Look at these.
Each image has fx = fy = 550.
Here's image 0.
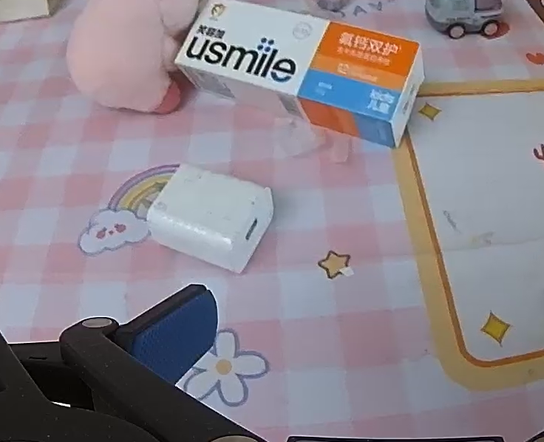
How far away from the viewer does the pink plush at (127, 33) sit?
approximately 32.2 centimeters
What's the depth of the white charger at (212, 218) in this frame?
approximately 27.1 centimeters
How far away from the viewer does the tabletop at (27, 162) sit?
approximately 34.8 centimeters
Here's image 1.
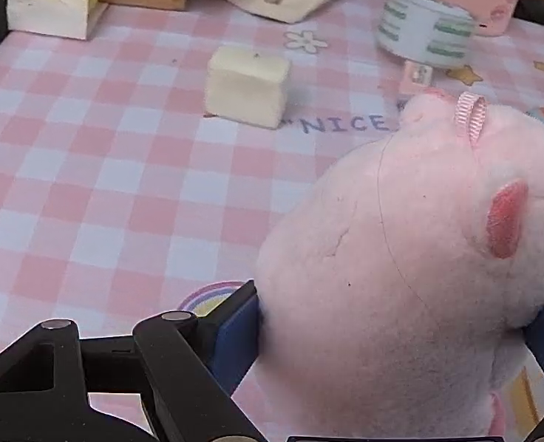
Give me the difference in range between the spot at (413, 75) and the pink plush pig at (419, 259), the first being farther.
approximately 30.7 centimeters
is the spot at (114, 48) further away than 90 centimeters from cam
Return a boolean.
false
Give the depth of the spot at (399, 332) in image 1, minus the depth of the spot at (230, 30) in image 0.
-22.2 centimeters
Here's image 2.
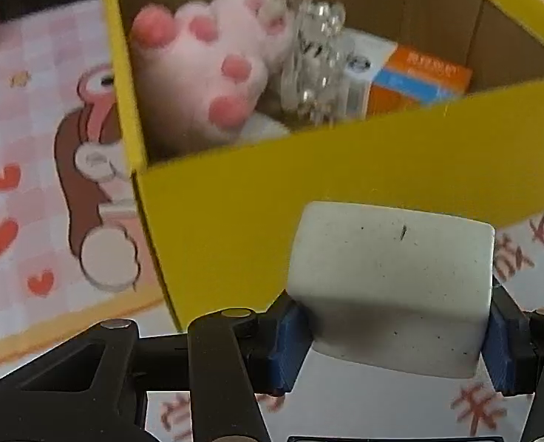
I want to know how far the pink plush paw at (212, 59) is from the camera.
approximately 28.6 centimeters
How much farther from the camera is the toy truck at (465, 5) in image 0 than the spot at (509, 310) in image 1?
26.6 centimeters
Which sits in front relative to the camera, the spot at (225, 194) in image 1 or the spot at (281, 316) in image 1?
the spot at (281, 316) in image 1
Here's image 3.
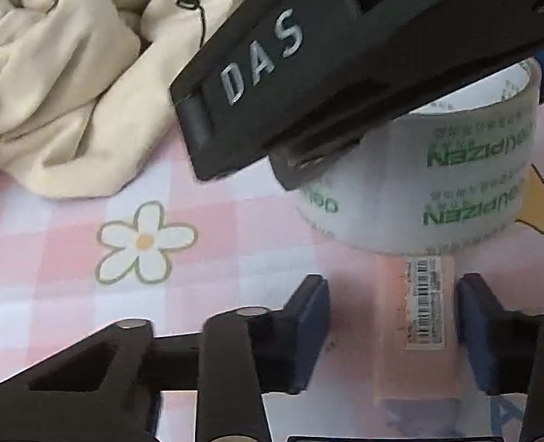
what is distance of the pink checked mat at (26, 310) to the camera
approximately 19.0 centimeters
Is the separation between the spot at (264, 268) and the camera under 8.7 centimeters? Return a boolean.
false
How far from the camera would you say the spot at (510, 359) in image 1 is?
approximately 11.8 centimeters
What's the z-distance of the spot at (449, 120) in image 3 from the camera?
approximately 13.2 centimeters
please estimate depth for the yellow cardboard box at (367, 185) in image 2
approximately 23.3 centimeters
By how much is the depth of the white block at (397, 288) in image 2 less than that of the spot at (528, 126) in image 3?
2.4 centimeters
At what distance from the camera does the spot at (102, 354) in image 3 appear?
approximately 9.5 centimeters
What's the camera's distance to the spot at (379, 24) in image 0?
approximately 41.1 centimeters
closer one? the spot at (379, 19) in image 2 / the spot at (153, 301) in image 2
the spot at (153, 301) in image 2
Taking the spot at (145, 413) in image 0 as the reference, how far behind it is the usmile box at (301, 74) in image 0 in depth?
approximately 23.5 centimeters
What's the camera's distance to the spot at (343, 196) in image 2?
approximately 23.3 centimeters
